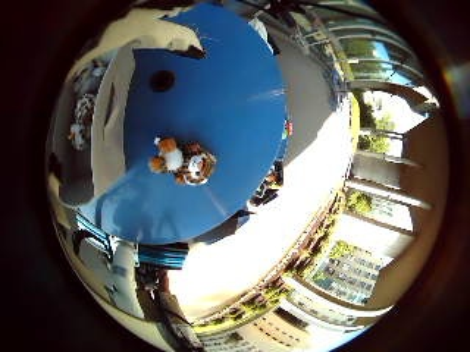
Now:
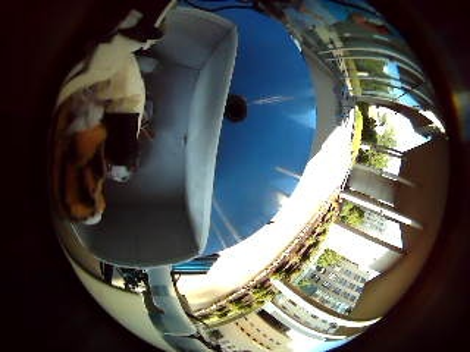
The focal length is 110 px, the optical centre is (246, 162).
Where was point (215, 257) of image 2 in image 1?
[183, 250]
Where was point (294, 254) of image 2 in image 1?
[304, 249]
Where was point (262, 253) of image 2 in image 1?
[267, 251]
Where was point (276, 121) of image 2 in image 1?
[218, 86]
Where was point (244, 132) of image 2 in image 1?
[174, 100]
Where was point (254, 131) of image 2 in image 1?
[187, 97]
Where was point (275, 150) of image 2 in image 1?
[221, 117]
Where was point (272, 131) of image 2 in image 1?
[212, 96]
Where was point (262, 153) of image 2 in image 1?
[201, 120]
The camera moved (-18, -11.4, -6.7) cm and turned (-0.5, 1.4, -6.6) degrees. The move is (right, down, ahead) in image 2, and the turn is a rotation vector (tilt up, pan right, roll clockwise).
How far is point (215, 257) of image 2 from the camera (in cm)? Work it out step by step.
In image 1: (183, 250)
Lens distortion: too large to triangulate
Depth by eye ≈ 42.6 cm
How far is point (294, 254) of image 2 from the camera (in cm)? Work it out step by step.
In image 1: (304, 249)
Lens distortion: too large to triangulate
Depth by eye ≈ 376.9 cm
